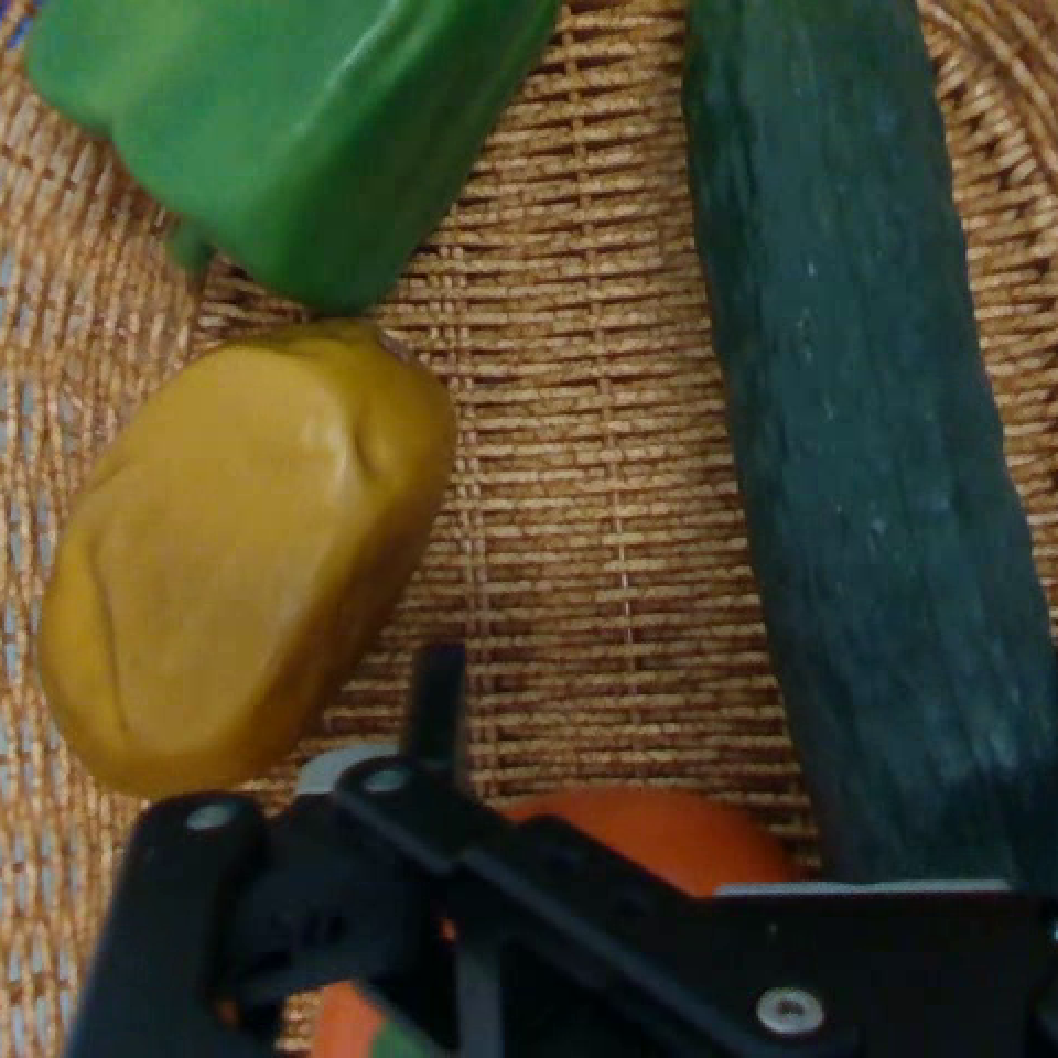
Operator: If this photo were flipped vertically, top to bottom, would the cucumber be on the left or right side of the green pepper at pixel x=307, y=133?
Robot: Right.
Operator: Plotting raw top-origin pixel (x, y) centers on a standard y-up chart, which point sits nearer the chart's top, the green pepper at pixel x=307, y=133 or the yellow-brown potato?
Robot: The yellow-brown potato.
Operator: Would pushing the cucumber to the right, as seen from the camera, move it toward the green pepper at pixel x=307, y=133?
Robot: No.
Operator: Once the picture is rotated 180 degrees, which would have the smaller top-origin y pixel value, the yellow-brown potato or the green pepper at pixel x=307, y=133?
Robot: The yellow-brown potato.
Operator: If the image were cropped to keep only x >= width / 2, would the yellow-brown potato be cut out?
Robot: Yes.
